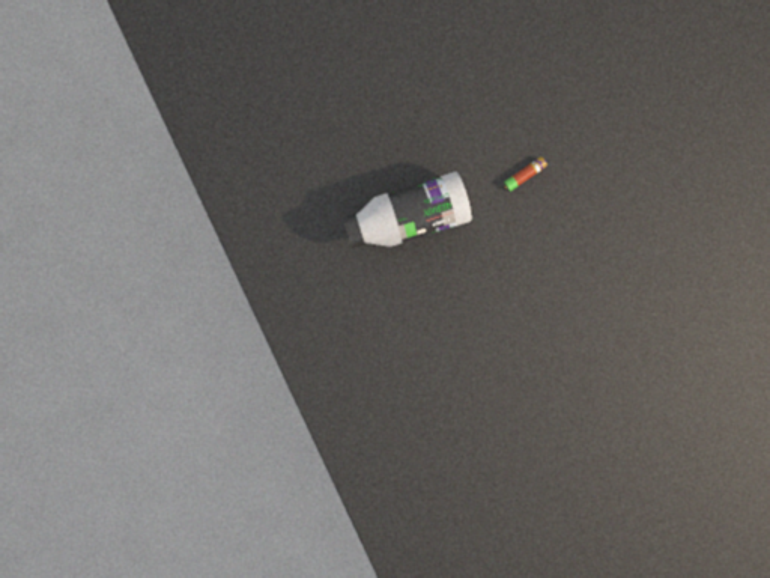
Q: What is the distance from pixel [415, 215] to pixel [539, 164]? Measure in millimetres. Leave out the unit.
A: 137
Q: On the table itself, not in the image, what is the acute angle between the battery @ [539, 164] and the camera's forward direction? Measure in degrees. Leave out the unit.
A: 56
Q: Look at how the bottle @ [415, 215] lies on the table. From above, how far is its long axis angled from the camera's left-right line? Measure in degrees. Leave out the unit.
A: 18
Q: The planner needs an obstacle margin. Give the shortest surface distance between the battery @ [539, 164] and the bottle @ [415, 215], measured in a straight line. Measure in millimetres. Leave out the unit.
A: 44
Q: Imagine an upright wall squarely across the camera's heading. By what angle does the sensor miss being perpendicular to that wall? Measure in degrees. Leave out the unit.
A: 2
